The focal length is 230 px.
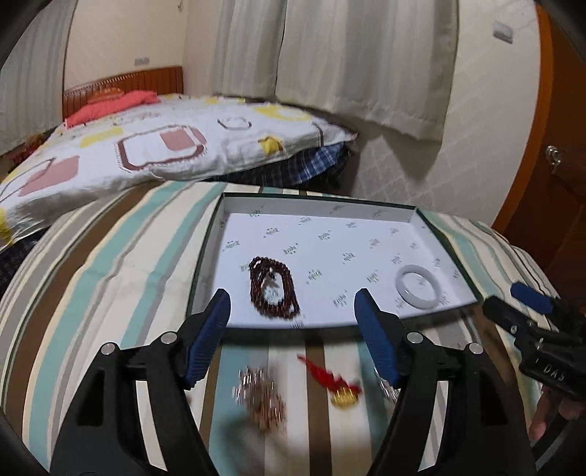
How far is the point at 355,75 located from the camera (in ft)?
2.299

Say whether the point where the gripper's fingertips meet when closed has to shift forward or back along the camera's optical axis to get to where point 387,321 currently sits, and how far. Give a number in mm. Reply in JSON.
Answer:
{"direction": "back", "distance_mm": 48}

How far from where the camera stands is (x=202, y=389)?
13.8cm

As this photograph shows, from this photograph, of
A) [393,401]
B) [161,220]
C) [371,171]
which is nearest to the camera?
[393,401]

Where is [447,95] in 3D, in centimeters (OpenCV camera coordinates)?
(56.2, -51.6, 55.6)

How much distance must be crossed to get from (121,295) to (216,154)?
47.2 cm

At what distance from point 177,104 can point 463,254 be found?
5.058ft

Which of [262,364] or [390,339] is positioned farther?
[262,364]

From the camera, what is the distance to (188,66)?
1.673 m

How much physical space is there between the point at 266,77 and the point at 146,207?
1.075 meters

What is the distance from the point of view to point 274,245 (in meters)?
0.285

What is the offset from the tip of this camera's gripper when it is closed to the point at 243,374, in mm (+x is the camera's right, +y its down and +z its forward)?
(-40, 75, 23)

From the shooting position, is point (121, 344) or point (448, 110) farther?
point (448, 110)

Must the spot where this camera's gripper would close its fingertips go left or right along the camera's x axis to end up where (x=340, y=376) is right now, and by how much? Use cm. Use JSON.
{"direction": "right", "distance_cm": 3.7}

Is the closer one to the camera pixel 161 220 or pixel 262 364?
pixel 262 364

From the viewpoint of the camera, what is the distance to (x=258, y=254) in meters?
0.269

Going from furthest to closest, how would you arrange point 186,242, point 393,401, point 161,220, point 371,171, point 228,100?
point 228,100
point 371,171
point 161,220
point 186,242
point 393,401

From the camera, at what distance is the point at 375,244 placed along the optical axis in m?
0.314

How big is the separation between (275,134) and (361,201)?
1.585 ft

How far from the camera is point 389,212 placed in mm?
356

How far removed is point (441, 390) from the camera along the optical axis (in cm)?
14.5

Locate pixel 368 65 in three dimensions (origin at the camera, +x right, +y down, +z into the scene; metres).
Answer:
(0.296, -0.676, 0.664)

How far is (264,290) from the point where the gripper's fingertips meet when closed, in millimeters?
103

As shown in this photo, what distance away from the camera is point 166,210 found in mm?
317

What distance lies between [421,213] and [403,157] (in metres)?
0.595

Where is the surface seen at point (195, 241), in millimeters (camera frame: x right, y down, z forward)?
(-126, 6, 272)

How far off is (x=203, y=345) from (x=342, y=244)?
10.00 inches
